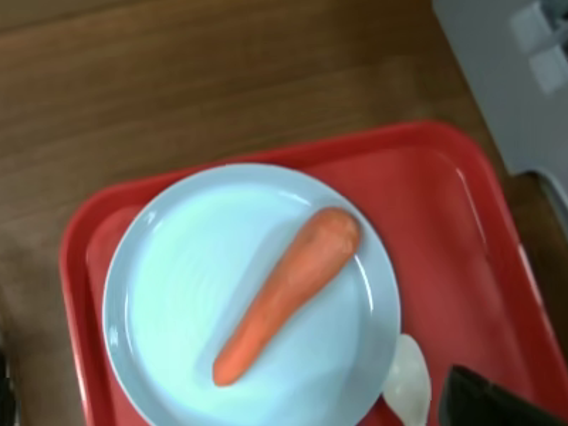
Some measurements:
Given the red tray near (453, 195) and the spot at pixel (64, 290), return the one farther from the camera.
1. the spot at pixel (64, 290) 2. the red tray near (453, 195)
2.
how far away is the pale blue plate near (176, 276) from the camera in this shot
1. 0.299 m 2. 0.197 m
1.
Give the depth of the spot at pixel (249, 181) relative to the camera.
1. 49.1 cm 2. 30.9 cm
2.
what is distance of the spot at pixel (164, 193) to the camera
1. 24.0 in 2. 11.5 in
2.
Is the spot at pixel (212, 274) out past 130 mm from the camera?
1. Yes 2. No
1.
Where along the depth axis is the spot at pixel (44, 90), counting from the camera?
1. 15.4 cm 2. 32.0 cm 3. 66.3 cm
2.
